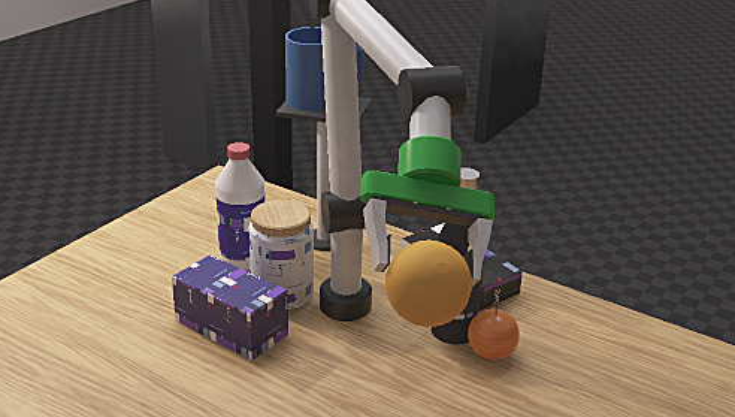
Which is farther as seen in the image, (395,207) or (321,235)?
(321,235)

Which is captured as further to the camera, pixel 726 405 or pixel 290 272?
pixel 290 272

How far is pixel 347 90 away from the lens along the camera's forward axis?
1.177 metres

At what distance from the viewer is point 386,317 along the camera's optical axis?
4.222ft

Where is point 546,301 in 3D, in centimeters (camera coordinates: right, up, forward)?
(24.7, -12.8, 133.1)

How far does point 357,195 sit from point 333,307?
6.26 inches

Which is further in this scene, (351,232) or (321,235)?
(321,235)

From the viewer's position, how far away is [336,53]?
1.165 m

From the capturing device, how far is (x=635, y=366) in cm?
120.7

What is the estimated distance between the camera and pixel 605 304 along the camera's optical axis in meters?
1.329

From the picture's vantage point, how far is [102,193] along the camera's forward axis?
2.882m

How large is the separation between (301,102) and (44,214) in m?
1.670

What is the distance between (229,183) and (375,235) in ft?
1.523

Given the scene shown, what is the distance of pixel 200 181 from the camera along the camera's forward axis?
1.620 metres

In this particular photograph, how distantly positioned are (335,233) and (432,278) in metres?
0.377

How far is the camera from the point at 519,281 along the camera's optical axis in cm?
133.2

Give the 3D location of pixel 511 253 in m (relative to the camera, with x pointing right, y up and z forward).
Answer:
(0.396, -0.123, 2.639)
